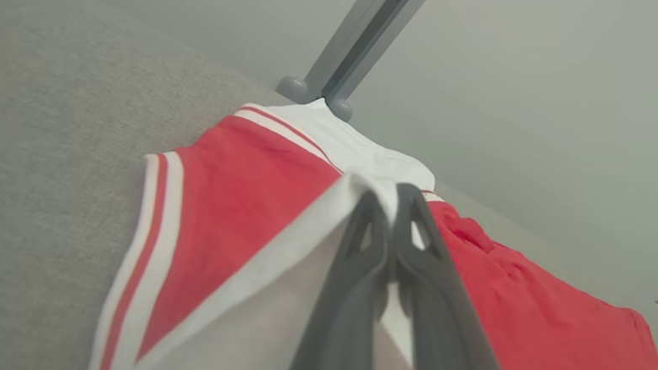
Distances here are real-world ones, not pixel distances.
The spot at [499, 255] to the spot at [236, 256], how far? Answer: 0.199 m
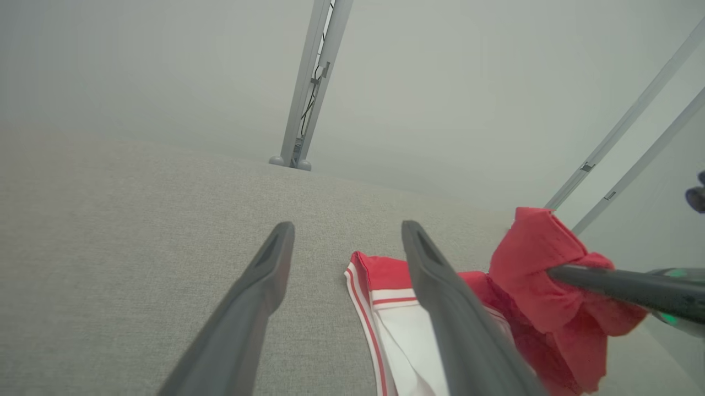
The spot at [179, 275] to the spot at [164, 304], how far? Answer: 0.028 m
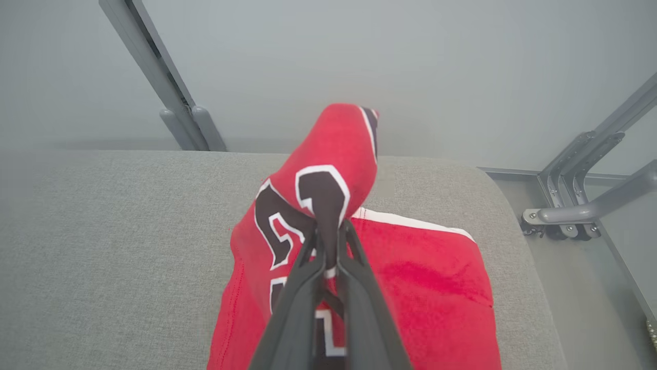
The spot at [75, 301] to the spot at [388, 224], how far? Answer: 0.336 m
